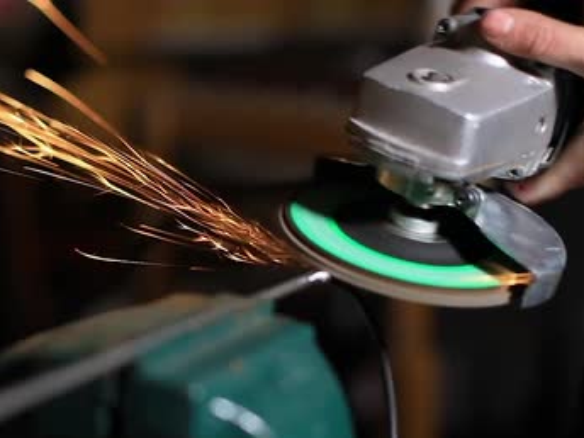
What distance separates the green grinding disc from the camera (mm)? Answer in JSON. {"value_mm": 687}
